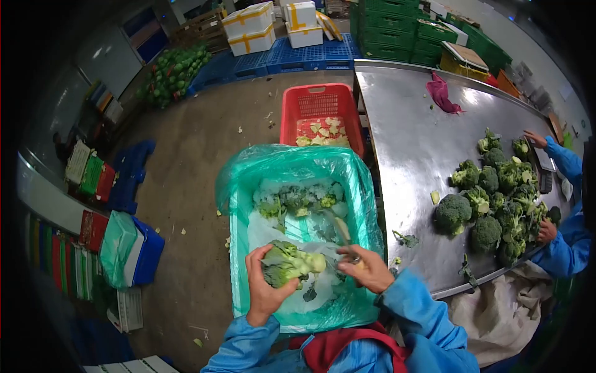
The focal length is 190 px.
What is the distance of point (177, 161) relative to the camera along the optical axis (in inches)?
64.45

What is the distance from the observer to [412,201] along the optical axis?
56.4 centimetres

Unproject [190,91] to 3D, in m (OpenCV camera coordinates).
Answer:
(-1.709, -1.360, 2.136)

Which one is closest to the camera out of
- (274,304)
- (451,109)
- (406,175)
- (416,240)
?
(274,304)

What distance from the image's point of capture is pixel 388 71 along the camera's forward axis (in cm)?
79.8

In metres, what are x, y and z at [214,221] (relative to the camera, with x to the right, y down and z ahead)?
(-0.741, 0.288, 1.366)

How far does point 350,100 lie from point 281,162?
0.685m

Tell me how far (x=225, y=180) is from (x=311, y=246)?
365 millimetres

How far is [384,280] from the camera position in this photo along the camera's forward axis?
0.947 ft

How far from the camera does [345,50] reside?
6.176 feet

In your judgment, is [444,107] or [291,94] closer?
[444,107]

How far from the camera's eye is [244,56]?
2088mm

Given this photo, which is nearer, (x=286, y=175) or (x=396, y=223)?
(x=396, y=223)

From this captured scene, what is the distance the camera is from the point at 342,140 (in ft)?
3.978

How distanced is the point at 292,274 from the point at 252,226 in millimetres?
328

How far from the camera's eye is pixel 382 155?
63.3cm

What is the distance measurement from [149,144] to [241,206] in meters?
2.449

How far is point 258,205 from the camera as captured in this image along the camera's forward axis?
701 millimetres

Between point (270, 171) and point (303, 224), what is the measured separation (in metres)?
0.259

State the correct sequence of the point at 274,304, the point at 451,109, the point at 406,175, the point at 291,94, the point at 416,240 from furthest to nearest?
1. the point at 291,94
2. the point at 451,109
3. the point at 406,175
4. the point at 416,240
5. the point at 274,304

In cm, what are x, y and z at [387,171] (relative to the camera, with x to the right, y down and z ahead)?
(26.9, -4.5, 60.7)

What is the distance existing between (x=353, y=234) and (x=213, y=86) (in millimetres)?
2529
